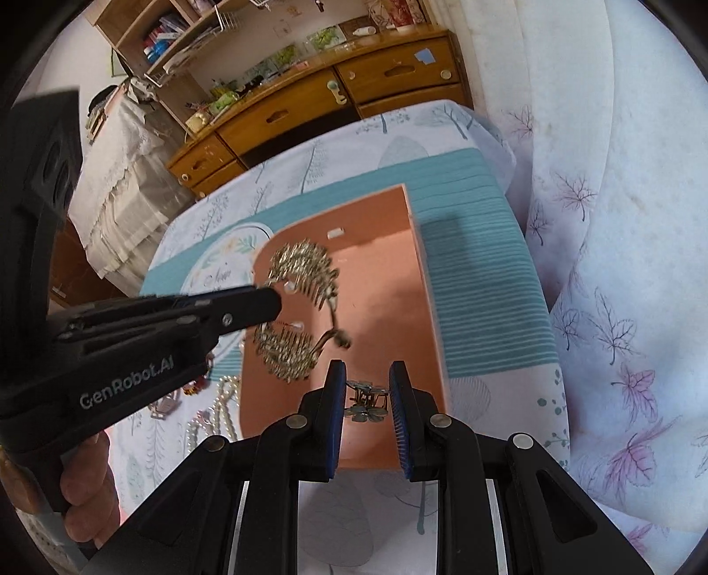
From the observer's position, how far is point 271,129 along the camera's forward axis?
2.483 ft

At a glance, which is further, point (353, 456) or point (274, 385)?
point (274, 385)

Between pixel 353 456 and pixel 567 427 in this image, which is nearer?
pixel 567 427

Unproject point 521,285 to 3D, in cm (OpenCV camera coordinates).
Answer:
(10.8, -1.3, 16.5)

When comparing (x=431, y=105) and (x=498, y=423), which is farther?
(x=431, y=105)

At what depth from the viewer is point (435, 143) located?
10.61 inches

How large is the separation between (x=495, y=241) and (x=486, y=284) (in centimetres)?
3.9

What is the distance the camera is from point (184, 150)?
0.785 m

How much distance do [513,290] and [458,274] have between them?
1.67 inches

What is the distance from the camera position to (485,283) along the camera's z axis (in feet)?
0.582

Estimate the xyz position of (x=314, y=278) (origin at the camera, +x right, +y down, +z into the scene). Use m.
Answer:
(-0.026, -0.013, 0.134)

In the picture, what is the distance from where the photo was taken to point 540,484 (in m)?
0.050

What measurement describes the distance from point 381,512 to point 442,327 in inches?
5.14

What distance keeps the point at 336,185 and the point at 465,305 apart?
0.213m

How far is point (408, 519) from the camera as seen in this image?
128 mm

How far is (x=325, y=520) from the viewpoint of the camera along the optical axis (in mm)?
144

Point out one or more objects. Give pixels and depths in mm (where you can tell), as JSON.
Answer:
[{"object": "comb", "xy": [313, 274], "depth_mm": 135}, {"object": "small silver flower ornament", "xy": [367, 403]}]

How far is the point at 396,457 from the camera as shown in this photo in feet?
0.487
